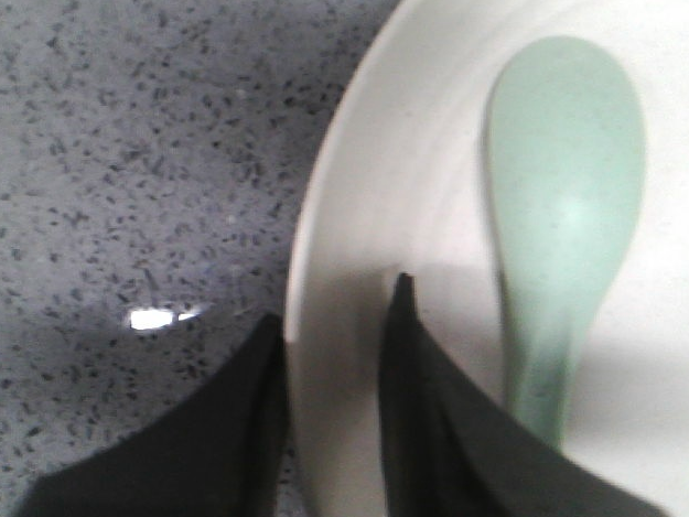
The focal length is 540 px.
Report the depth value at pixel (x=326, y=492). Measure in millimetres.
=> 119 mm
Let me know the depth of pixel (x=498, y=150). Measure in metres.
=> 0.130 m
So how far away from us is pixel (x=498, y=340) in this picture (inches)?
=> 5.4 in
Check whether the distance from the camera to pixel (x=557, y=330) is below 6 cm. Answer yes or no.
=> no
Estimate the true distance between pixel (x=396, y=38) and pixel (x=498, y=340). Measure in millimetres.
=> 77 mm
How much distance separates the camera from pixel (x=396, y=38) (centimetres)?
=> 11.1 cm
